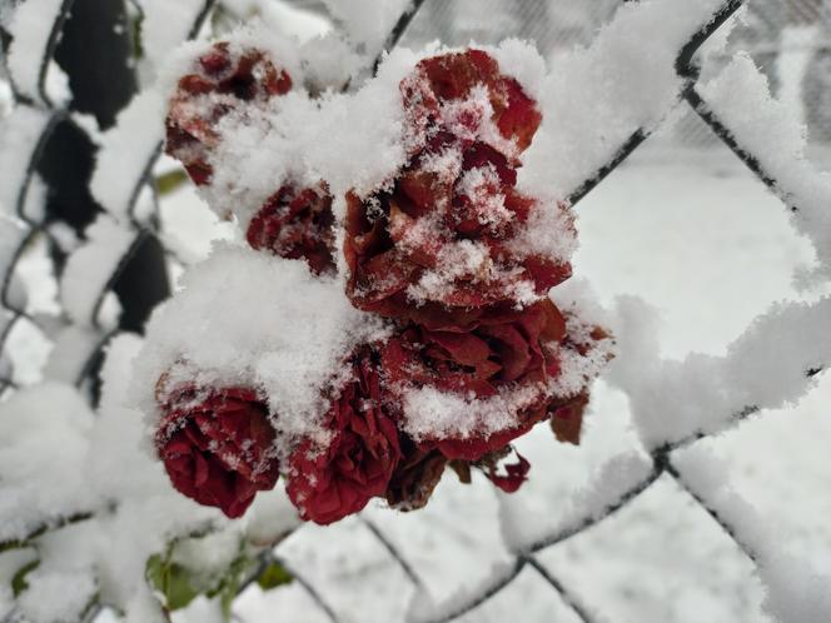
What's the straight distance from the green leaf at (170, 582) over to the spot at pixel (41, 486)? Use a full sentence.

The straight-line distance between the green leaf at (170, 582) and the spot at pixel (41, 486) is 1.5 inches.

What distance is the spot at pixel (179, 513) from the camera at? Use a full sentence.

The estimated depth of the spot at pixel (179, 513) from the camera is 8.7 inches.

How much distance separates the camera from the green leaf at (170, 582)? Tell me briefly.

The depth of the green leaf at (170, 582) is 8.8 inches.

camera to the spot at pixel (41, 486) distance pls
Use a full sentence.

The spot at pixel (41, 486) is at a depth of 8.9 inches.

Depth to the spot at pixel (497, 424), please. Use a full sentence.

Seen from the camera, the spot at pixel (497, 424) lies at a depth of 5.7 inches.

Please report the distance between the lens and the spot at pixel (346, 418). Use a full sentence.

From the viewpoint of this photo, the spot at pixel (346, 418) is 5.9 inches away.

